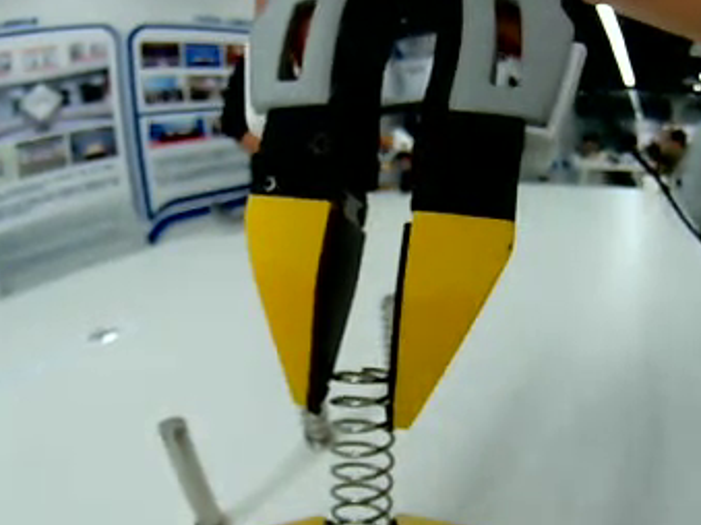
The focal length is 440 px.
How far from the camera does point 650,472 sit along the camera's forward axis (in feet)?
0.51

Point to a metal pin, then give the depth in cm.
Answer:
(189, 480), 15.1 cm

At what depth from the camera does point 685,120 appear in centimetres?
346.3

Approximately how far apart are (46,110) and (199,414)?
6.900 feet

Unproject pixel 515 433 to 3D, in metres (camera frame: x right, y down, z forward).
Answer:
(0.088, 0.089, 0.209)

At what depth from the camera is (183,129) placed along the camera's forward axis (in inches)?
88.62

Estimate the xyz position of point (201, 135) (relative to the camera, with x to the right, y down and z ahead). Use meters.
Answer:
(-0.843, -0.743, 2.347)

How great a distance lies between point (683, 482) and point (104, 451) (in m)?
0.32

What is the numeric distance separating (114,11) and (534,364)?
8.267 ft

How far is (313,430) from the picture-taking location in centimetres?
21.7

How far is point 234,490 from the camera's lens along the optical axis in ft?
0.62

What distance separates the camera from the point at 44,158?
166.7 centimetres

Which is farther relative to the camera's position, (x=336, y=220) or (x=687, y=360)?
(x=687, y=360)

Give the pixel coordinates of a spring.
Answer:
(360, 480)

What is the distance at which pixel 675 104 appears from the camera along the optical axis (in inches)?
139.04

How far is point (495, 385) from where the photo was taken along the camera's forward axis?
0.26 m

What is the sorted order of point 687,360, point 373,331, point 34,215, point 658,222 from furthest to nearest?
point 34,215
point 658,222
point 373,331
point 687,360

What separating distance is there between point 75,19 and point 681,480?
256.5 cm

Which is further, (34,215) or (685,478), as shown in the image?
(34,215)
